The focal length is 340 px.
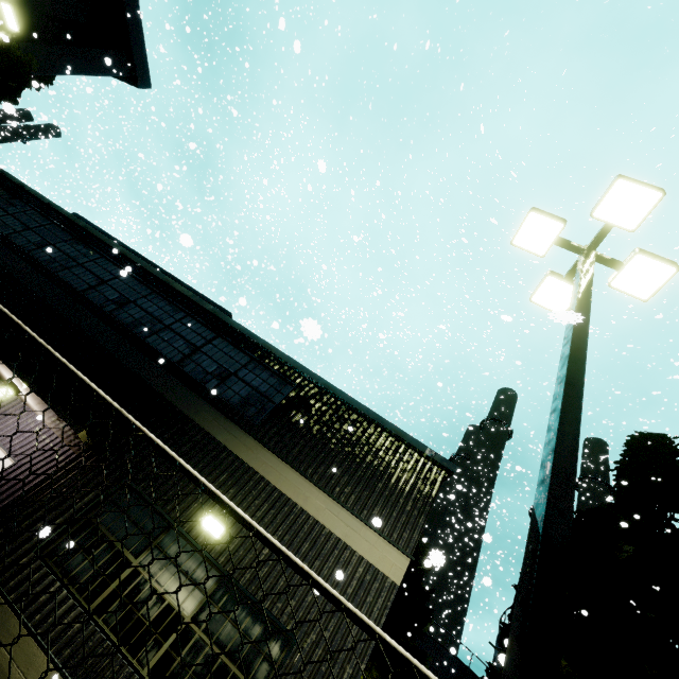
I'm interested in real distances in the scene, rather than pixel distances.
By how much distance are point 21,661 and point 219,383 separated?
16.6 feet

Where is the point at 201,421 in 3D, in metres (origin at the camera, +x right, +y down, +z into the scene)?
(-2.95, 1.75, 7.24)

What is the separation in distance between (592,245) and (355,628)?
7.40 meters

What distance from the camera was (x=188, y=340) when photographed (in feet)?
29.5

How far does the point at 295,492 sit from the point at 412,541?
93.1 inches

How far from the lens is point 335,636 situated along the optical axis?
518cm

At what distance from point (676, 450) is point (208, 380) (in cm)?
1965

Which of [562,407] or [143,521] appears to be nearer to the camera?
[562,407]

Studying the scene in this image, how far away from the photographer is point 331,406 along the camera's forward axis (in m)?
8.16

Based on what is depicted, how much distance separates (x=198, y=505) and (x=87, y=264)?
849 centimetres

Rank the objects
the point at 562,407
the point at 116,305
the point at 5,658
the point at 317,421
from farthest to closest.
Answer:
1. the point at 116,305
2. the point at 317,421
3. the point at 5,658
4. the point at 562,407

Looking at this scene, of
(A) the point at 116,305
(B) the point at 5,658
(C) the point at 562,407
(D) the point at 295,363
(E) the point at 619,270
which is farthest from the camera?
(A) the point at 116,305

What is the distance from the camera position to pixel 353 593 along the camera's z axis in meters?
5.60

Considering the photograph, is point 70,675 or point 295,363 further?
point 295,363

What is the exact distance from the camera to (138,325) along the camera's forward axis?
9008 millimetres

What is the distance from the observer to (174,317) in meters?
9.45

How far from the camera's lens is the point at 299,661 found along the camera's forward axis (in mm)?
4898

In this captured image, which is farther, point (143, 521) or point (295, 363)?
point (295, 363)

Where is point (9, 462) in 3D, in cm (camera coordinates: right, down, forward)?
(-762, 282, 782)

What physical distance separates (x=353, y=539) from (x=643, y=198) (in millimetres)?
7343

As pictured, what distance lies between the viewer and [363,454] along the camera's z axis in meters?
7.43

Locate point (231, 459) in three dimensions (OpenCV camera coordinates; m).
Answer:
(-2.15, 2.41, 6.79)

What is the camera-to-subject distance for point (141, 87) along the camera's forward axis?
55.8ft
